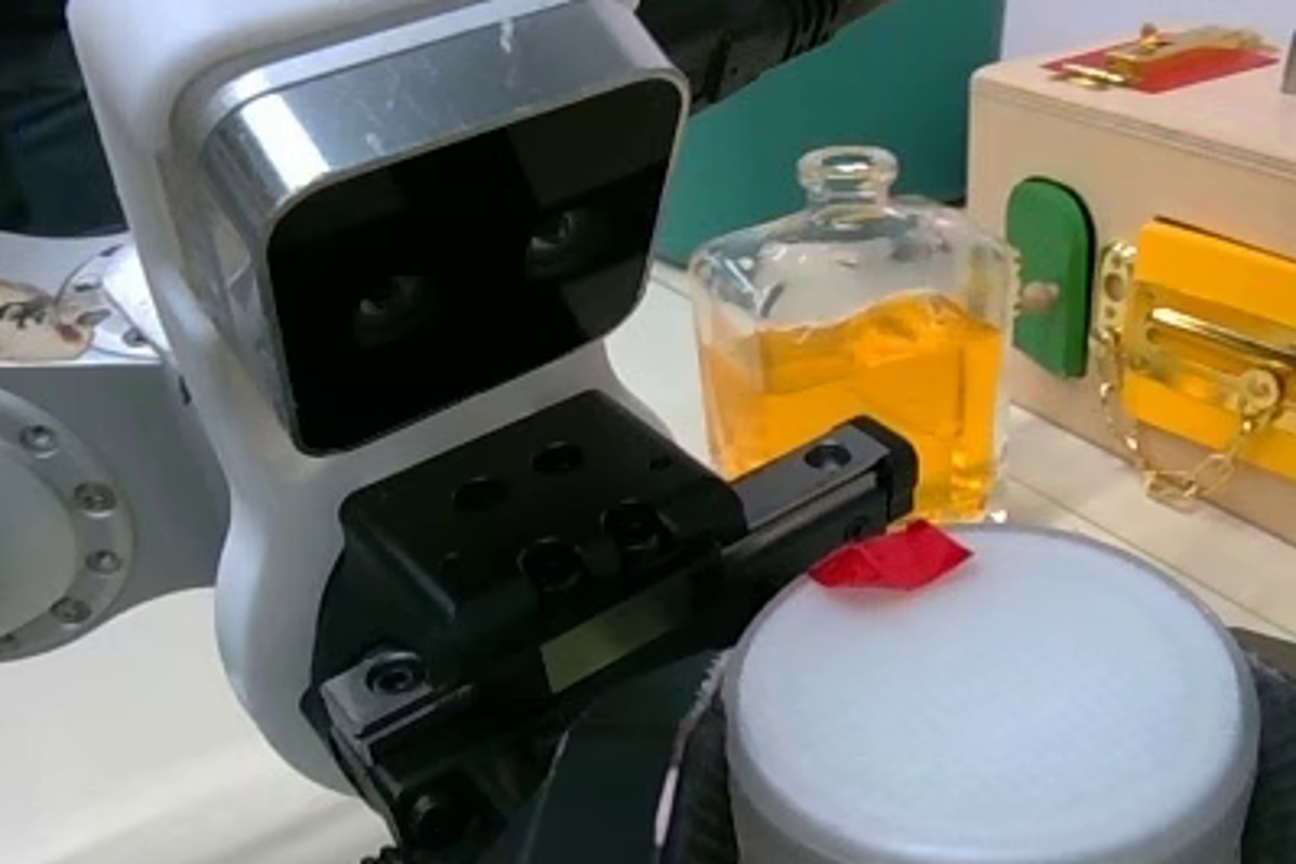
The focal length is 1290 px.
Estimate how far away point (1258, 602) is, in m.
0.432
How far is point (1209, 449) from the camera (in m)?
0.458
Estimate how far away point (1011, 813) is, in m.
0.078
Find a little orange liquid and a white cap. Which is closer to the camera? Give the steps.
Little orange liquid: at (914, 358), depth ~ 40.0 cm
White cap: at (995, 761), depth ~ 8.1 cm
Compare the depths: 8.1 < 40.0
Answer: white cap
